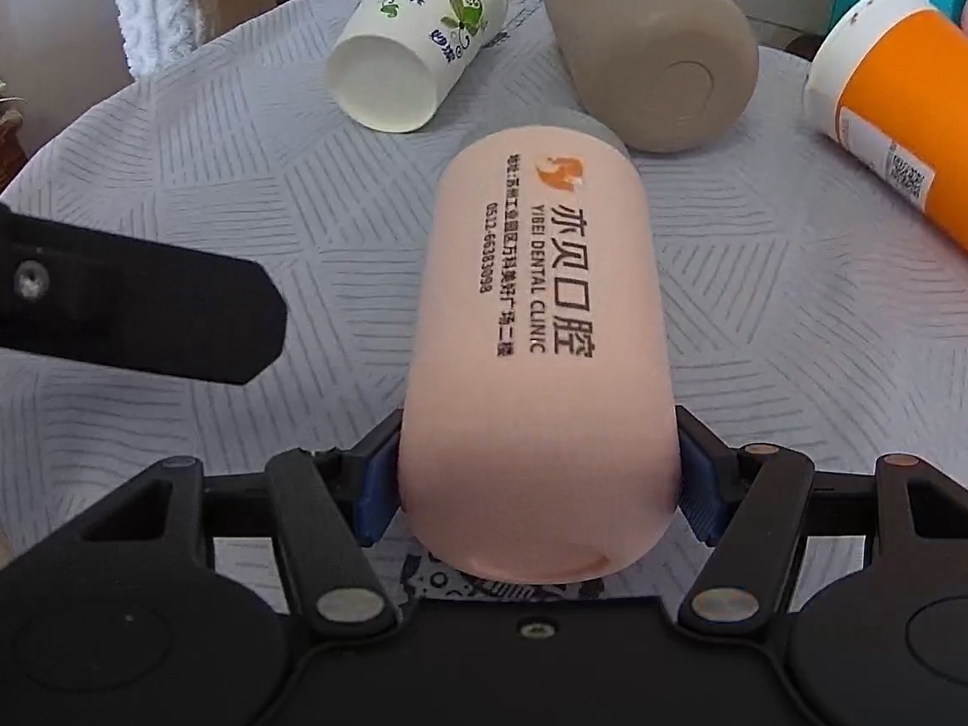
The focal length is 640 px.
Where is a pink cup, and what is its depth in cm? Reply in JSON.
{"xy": [541, 350], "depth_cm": 10.9}
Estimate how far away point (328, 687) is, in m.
0.045
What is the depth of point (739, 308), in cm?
20.2
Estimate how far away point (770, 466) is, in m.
0.090
